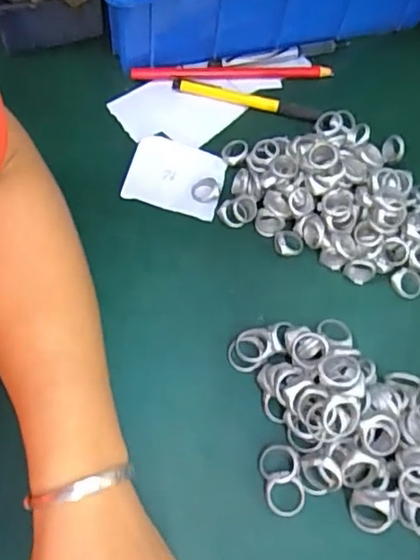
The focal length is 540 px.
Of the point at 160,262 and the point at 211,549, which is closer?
the point at 211,549

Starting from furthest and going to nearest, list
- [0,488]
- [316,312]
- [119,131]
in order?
[119,131]
[316,312]
[0,488]

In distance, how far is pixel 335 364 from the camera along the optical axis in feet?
1.144

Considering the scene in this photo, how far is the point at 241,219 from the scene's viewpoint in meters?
0.406

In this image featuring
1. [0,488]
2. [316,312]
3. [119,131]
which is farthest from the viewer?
[119,131]

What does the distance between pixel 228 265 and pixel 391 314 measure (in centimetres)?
11.6

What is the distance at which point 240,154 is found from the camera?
42.6 cm

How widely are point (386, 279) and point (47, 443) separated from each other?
0.260 meters

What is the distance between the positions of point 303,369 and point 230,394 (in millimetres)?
49

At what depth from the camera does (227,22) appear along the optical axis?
0.453 metres

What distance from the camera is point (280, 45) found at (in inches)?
18.85

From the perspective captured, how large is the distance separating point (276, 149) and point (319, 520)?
253 millimetres

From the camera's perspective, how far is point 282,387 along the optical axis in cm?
34.0

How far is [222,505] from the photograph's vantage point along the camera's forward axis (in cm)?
32.6

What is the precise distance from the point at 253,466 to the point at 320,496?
4.1 cm

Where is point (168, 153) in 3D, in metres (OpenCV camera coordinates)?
(-0.034, -0.100, 0.425)

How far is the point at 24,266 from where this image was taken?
26.8cm

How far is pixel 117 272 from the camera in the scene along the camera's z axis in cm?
38.6

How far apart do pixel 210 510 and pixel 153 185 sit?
0.232m

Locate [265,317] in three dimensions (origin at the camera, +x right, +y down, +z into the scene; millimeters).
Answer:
(36, 25, 381)

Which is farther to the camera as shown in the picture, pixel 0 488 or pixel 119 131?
pixel 119 131

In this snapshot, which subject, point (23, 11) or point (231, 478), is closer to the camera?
point (231, 478)

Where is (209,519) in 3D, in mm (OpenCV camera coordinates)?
(-2, 142, 324)
